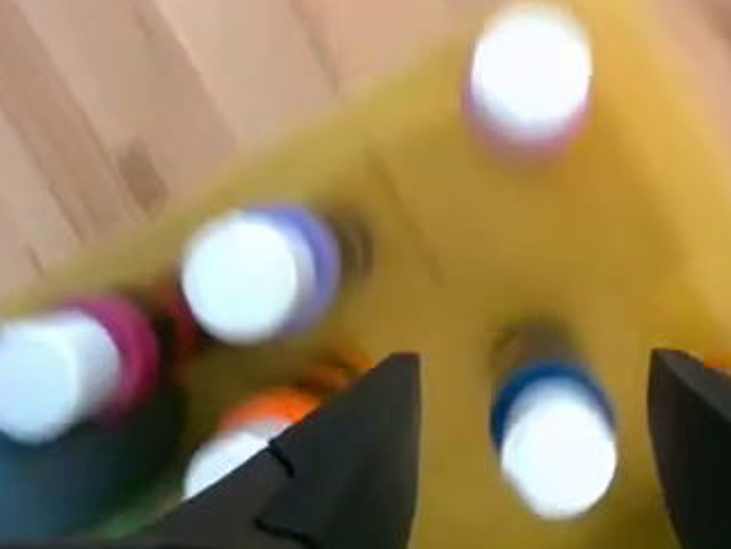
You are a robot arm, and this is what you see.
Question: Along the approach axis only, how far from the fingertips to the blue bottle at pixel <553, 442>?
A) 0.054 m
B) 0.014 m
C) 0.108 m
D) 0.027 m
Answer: A

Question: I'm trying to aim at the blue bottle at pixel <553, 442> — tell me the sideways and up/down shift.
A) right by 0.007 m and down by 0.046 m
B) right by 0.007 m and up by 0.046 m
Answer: A

